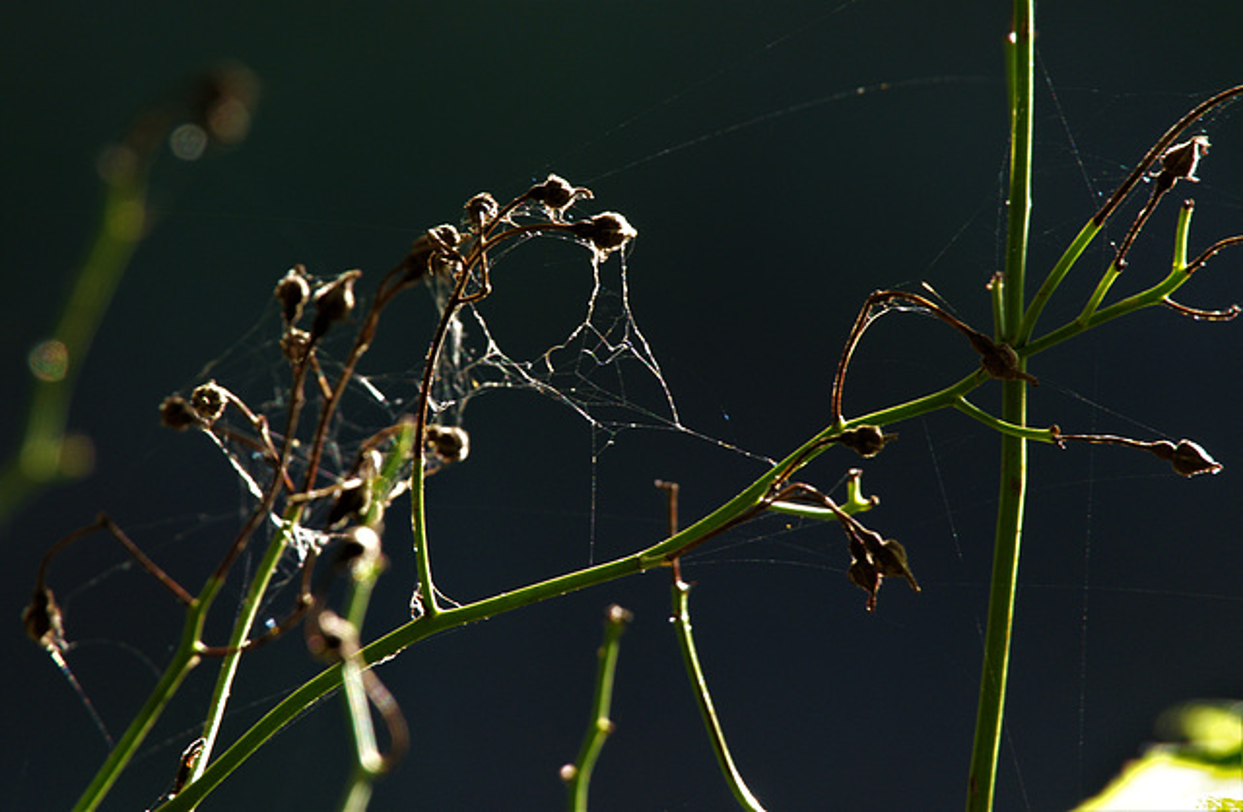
what is distance of the green plant stem at 239,640 to the camera
Reply in plain English.
=> The image puts the green plant stem at 239,640 at a depth of 176 mm.
How far away does the dried seed pod at 1185,457 sit from the point where this was shot? Reply in plain English.
=> The dried seed pod at 1185,457 has a depth from the camera of 185 mm.
What is the length of the green plant stem at 239,640 at its widest or tallest, whichever is longer? Reply in plain English.
=> Judging from the image, the green plant stem at 239,640 is about 30 mm long.
What's the as-the-crow-flies distance from the green plant stem at 239,640 to the dried seed pod at 1185,457? Reply in plain English.
=> The distance from the green plant stem at 239,640 to the dried seed pod at 1185,457 is 103 mm.
